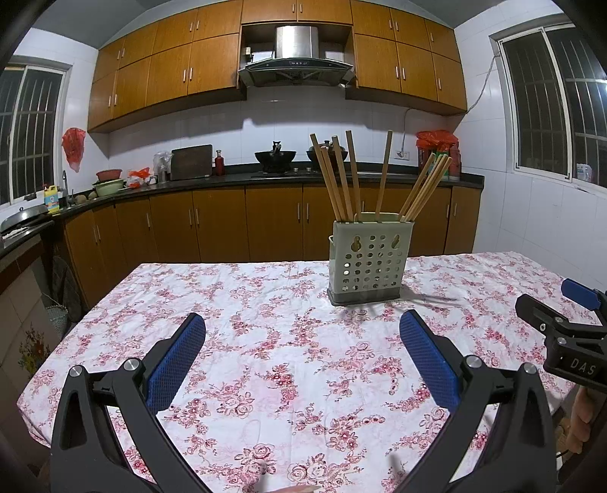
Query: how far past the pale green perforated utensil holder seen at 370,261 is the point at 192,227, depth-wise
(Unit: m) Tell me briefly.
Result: By about 1.18 m.
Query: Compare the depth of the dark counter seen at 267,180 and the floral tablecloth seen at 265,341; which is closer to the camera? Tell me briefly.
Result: The floral tablecloth, it seems.
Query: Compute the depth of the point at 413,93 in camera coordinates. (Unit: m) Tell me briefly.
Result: Close to 1.48 m.
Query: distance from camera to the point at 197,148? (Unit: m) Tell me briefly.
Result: Somewhere near 1.85 m.
